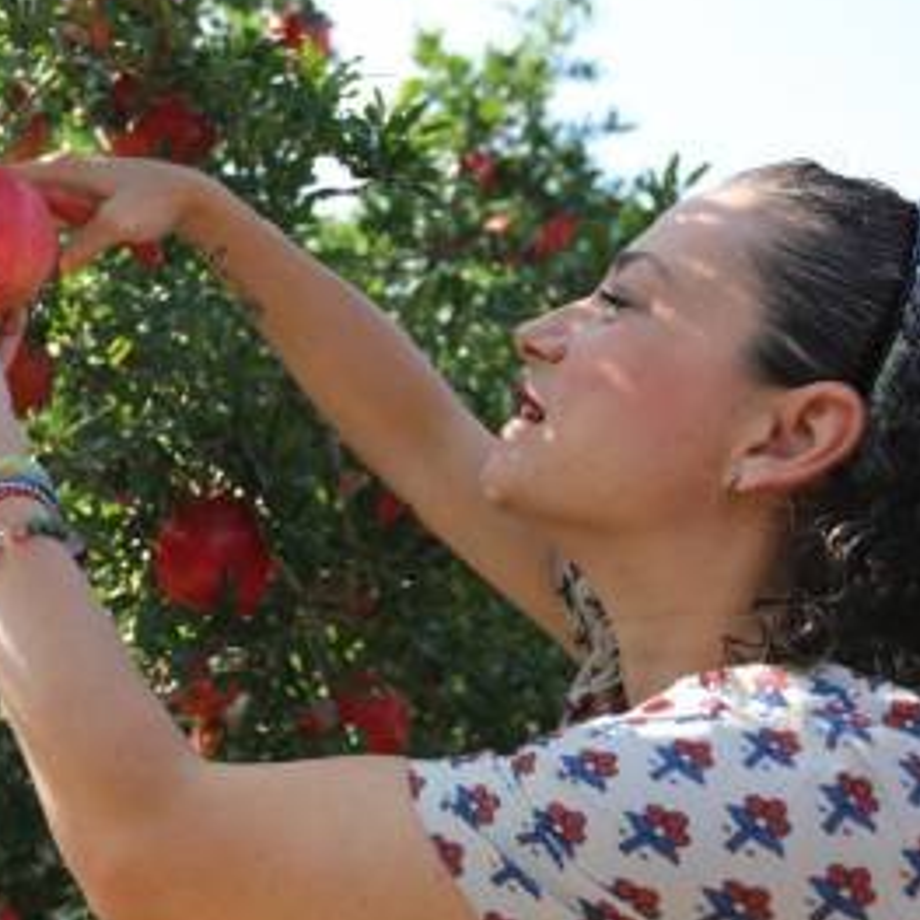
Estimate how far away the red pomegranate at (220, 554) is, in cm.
170.6
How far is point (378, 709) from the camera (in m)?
1.880
